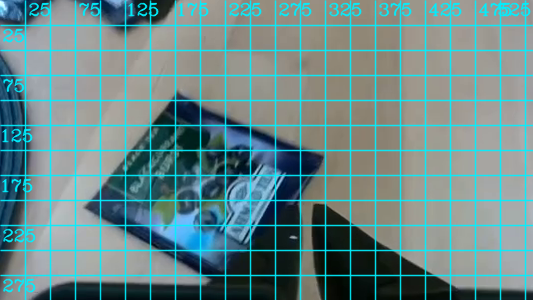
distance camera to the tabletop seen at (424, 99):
6.3 inches
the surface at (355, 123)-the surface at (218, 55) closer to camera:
the surface at (355, 123)
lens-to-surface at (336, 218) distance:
3.6 inches
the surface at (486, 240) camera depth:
4.8 inches
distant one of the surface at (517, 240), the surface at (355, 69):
the surface at (355, 69)
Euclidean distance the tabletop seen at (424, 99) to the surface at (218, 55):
4.3 inches
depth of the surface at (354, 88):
6.5 inches
